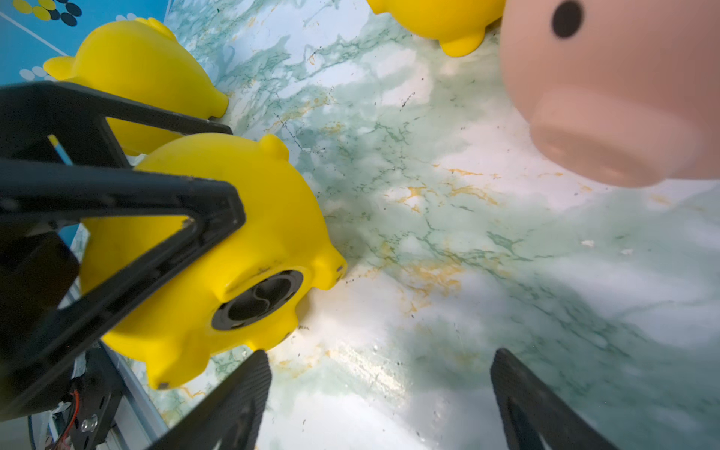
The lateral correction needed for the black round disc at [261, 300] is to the left.
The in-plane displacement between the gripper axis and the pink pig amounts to 5.7 cm right and 9.2 cm up.
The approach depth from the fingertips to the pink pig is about 0.8 cm.
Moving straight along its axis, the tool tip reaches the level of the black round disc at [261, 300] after 3.1 cm.
